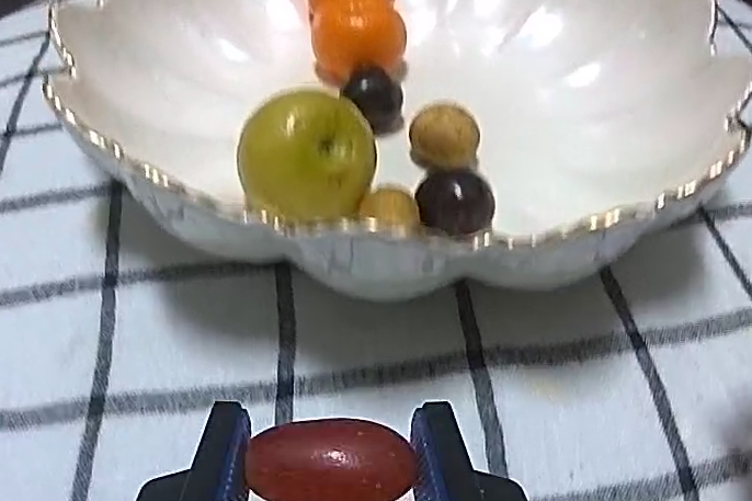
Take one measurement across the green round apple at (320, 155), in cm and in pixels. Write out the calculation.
Physical span ≈ 4.5 cm
Endpoints: (237, 155), (375, 155)
Span in pixels = 375 - 237 = 138 px
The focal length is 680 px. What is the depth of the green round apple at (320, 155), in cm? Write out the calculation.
Depth = focal length · physical span / span in pixels = 680 · 4.5 / 138 = 22.2 cm
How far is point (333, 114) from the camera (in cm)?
21.9
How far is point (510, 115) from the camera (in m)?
0.292
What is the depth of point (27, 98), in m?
0.317
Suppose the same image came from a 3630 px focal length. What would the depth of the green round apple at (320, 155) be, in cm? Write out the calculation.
Depth = focal length · physical span / span in pixels = 3630 · 4.5 / 138 = 118.4 cm
